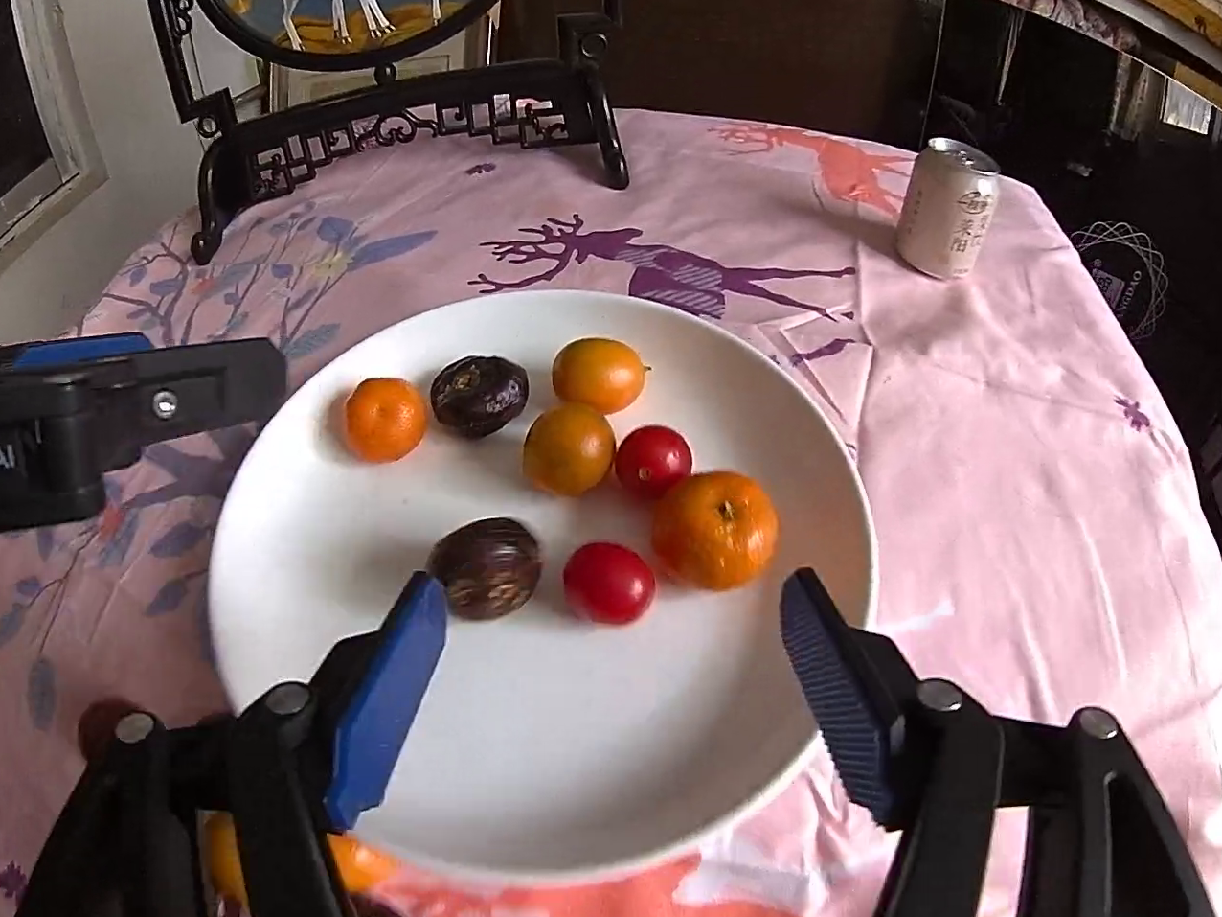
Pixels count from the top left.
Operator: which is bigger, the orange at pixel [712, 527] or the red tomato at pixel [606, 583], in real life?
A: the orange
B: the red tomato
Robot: A
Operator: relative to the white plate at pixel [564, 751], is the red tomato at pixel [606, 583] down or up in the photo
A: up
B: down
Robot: A
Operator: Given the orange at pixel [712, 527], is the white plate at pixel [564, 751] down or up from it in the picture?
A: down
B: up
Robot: A
